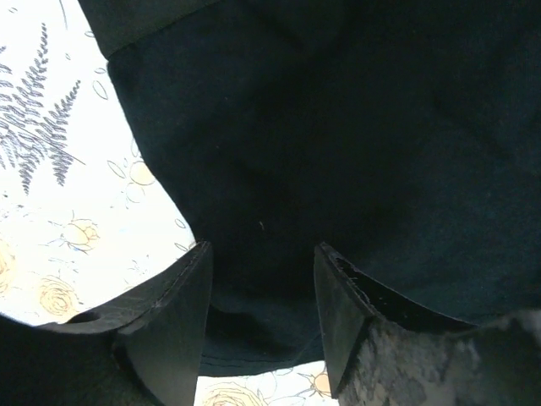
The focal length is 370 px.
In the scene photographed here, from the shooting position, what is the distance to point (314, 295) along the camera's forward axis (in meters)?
0.16

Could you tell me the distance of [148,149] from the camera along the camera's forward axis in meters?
0.16

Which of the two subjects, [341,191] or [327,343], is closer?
[327,343]

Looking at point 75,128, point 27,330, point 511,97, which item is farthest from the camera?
point 75,128

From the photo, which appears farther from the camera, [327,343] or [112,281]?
[112,281]

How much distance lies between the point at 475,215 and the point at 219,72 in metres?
0.12

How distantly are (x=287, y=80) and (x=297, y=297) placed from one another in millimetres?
93

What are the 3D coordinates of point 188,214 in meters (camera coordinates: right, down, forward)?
(-0.037, 0.005, 0.164)

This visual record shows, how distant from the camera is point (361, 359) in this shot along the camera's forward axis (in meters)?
0.07

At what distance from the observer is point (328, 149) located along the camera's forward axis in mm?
152

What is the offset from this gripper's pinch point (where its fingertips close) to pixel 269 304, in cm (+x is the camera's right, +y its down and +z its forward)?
(0.3, 2.7, 1.8)

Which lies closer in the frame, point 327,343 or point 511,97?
point 327,343

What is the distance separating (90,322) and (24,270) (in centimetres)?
14.2

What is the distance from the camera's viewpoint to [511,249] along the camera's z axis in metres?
0.15

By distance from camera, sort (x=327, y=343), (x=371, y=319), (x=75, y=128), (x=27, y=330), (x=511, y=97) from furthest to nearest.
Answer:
(x=75, y=128)
(x=511, y=97)
(x=327, y=343)
(x=371, y=319)
(x=27, y=330)

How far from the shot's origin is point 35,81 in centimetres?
16.3

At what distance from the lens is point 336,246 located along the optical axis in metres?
0.16

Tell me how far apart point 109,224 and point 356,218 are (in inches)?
4.48

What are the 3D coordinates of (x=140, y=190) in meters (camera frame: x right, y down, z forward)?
(-0.060, -0.006, 0.167)

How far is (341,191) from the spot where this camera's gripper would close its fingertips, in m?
0.04

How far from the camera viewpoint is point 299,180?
0.515 feet

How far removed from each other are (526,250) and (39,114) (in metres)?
0.22

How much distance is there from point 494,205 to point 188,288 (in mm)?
126

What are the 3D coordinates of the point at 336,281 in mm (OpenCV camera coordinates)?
(18, 22, 102)

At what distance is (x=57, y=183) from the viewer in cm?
17.0

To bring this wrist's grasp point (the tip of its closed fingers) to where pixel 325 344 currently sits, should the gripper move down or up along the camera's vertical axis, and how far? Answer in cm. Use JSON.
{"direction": "down", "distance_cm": 2.5}

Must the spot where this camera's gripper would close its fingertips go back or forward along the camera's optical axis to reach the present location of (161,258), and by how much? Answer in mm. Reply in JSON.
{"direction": "forward", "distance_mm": 23}
